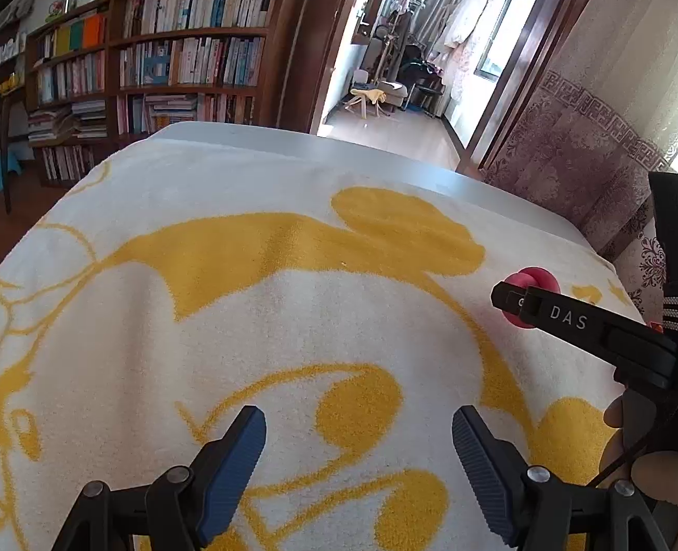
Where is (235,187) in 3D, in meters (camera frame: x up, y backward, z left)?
(0.088, -0.295, 0.101)

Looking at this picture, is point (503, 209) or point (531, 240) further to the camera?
point (503, 209)

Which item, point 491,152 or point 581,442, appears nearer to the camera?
point 581,442

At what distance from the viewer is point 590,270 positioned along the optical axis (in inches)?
14.50

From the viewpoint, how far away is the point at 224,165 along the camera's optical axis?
1.080 ft

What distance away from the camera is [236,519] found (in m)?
0.100

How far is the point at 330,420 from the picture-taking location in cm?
14.7

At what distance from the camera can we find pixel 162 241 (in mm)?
219

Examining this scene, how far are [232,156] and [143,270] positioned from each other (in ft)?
0.686

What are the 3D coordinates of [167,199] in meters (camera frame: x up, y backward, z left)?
(0.075, -0.262, 0.159)

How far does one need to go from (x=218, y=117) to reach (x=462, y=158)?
115.1 centimetres

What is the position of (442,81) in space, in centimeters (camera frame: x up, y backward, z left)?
(202.5, -272.1, -99.4)

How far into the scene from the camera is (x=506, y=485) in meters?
0.059

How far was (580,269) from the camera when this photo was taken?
35.7 centimetres

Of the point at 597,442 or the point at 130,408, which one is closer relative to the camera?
the point at 130,408

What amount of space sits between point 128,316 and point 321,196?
0.212 metres

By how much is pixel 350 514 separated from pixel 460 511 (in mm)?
58

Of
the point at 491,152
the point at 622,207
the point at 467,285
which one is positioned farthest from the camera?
the point at 491,152

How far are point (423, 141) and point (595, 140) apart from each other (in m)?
2.874

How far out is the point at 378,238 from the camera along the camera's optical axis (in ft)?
0.906

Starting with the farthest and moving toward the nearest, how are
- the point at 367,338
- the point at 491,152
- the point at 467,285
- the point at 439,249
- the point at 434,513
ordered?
the point at 491,152 → the point at 439,249 → the point at 467,285 → the point at 367,338 → the point at 434,513

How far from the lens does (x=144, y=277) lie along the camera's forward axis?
7.44 inches

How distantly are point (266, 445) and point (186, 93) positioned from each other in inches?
55.11
